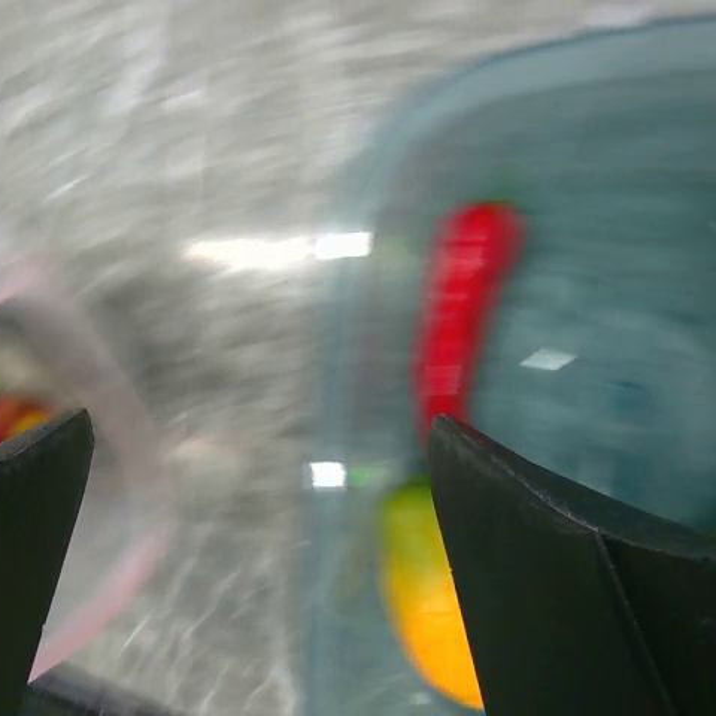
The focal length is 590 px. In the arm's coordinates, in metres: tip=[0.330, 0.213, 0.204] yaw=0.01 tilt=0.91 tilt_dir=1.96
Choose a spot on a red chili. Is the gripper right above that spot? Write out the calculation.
Red chili: at (481, 237)
Going straight down, the gripper lands at: (419, 371)
Error right in the image ≈ 0.035 m
Error up in the image ≈ 0.066 m
Image right, in the arm's axes = (cos(yaw), sin(yaw)) = (cos(0.01), sin(0.01)) = (1.000, 0.010)
Image up, in the arm's axes = (-sin(yaw), cos(yaw)) = (-0.010, 1.000)
Move = error right · image right + error up · image up = 0.035 · (1.000, 0.010) + 0.066 · (-0.010, 1.000) = (0.034, 0.066) m
Goal = tip + move = (0.330, 0.213) + (0.034, 0.066) = (0.364, 0.279) m
Distance to move = √(0.034² + 0.066²) = 0.074 m
Lined up (within 0.02 m)? 0.074 ≥ 0.02, so no
